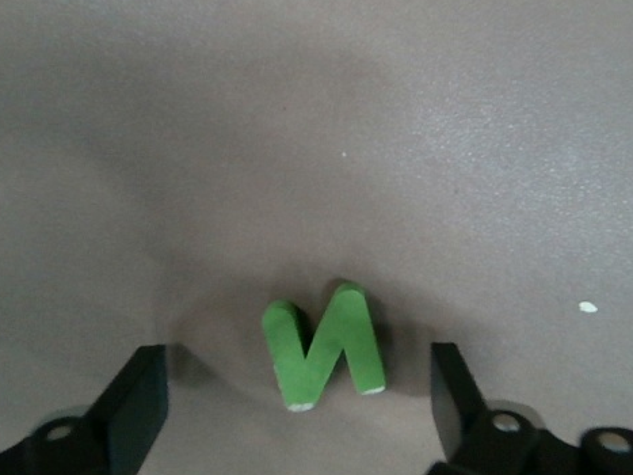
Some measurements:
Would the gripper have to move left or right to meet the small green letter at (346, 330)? right
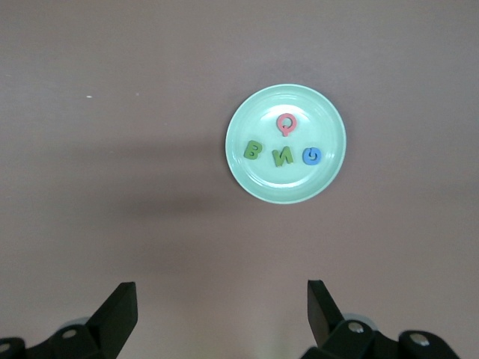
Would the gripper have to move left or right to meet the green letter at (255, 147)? right
